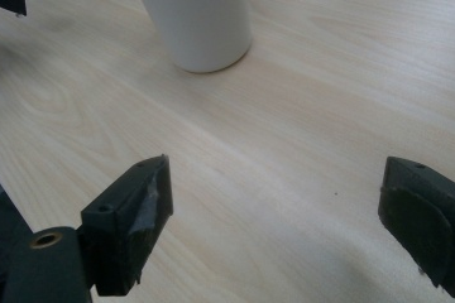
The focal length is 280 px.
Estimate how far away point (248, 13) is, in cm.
21.0
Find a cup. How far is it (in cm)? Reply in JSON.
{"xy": [202, 27], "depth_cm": 18.4}
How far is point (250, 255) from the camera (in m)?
0.138
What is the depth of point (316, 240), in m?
0.137
